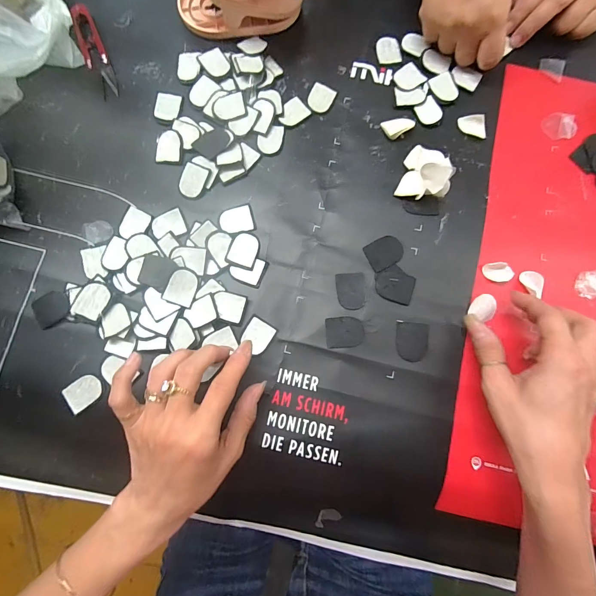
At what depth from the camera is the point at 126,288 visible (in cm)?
30.0

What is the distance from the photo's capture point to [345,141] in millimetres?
336

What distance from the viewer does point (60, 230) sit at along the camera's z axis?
30.7 centimetres

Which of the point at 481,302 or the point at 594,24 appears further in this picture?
the point at 594,24

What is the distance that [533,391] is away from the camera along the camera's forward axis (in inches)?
9.68

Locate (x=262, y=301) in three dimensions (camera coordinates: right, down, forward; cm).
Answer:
(-3.3, 0.3, 30.8)

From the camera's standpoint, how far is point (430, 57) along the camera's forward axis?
0.349m

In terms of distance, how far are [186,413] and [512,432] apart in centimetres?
23.2

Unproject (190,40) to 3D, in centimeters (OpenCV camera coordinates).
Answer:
(-11.0, -26.3, 33.7)

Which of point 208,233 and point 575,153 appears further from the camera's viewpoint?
point 575,153

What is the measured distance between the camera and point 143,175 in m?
0.319

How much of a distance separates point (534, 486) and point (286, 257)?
25.4cm

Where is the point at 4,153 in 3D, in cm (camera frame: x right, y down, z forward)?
(-27.2, -13.3, 30.3)

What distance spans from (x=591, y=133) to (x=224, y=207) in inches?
14.94

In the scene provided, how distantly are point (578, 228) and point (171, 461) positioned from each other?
414mm

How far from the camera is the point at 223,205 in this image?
1.042 ft

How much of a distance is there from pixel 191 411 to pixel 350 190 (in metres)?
0.241

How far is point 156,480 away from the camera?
0.234 meters

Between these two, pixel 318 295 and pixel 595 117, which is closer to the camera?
pixel 318 295

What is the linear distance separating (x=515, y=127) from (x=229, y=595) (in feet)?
1.819

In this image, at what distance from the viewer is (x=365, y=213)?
32.4 cm
